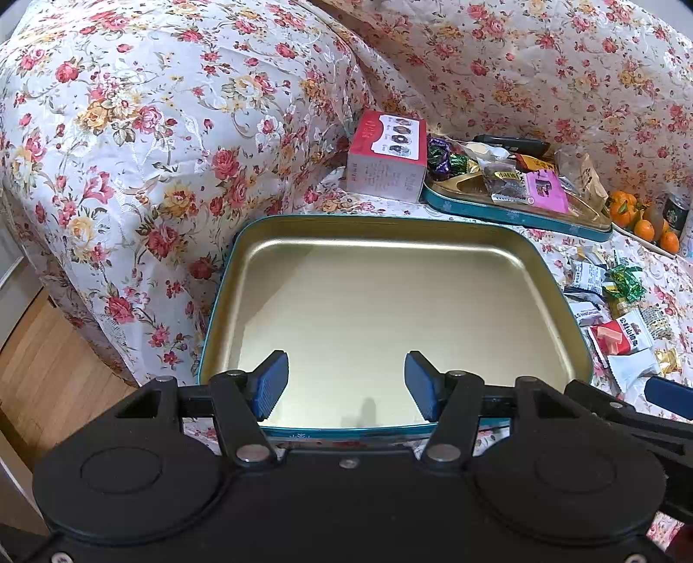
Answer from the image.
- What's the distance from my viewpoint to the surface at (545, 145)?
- approx. 43.7 cm
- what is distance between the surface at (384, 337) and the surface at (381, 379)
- approx. 3.9 cm
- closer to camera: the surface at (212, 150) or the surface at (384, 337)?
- the surface at (212, 150)
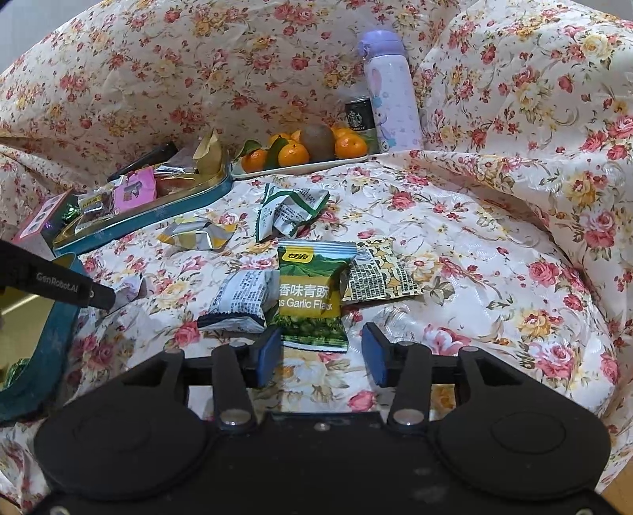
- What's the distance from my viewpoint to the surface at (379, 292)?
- approx. 17.5 cm
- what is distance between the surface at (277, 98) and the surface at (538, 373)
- approx. 47.8 cm
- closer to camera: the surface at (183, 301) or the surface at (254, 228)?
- the surface at (183, 301)
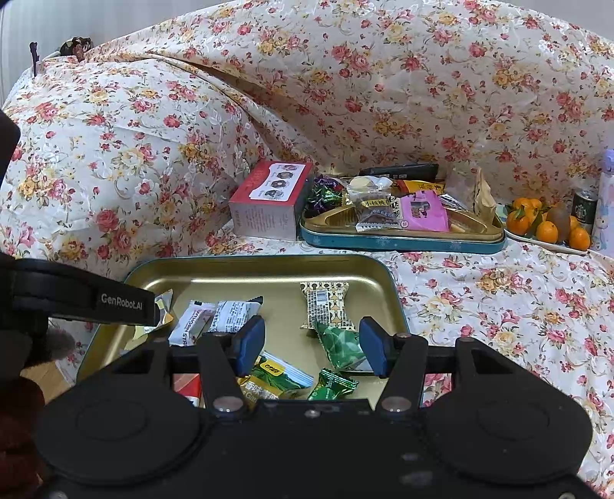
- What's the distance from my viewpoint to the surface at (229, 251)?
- approx. 40.2 cm
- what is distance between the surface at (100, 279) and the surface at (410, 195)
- approx. 38.0 cm
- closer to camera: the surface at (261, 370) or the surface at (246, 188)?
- the surface at (261, 370)
